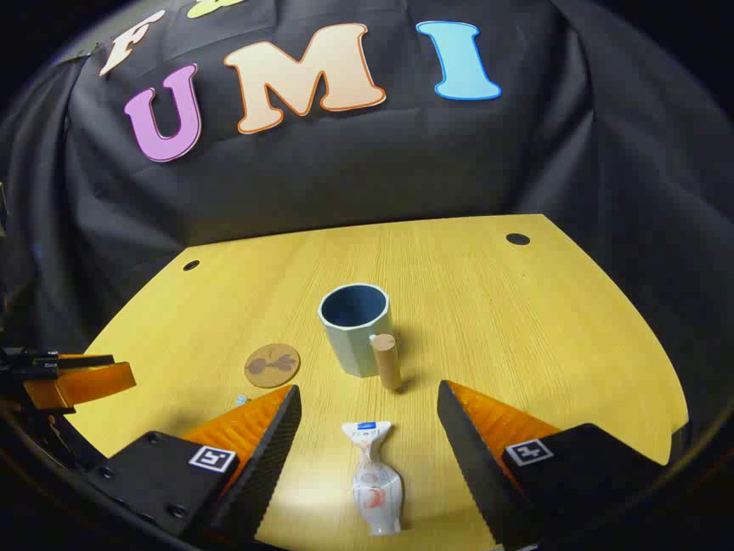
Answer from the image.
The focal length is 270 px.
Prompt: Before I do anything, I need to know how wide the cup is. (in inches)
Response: 2.5

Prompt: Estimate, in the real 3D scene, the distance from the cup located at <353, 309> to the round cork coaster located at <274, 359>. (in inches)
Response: 5.4

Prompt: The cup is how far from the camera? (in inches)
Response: 12.8

